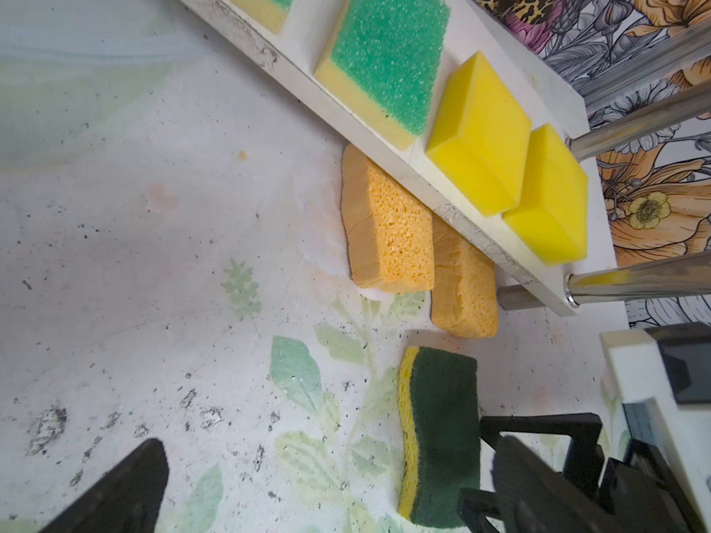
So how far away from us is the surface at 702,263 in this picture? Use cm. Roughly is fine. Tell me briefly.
From the lens, the surface at 702,263 is about 26cm away.
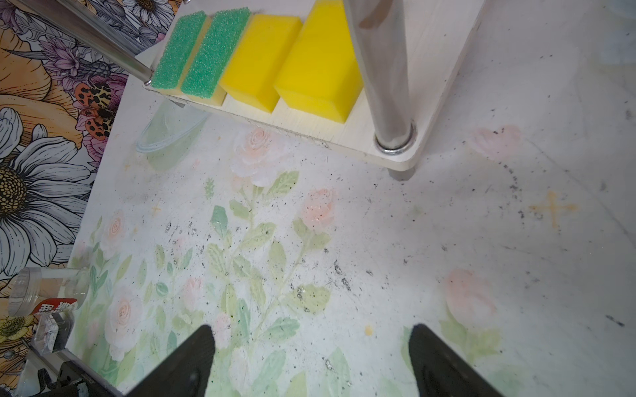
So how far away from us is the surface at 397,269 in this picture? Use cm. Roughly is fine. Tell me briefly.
From the lens, the surface at 397,269 is about 21cm away.
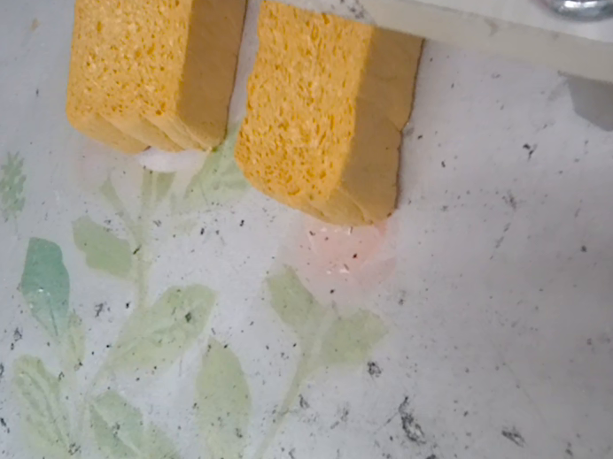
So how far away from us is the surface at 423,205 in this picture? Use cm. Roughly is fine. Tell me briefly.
From the lens, the surface at 423,205 is about 20cm away.
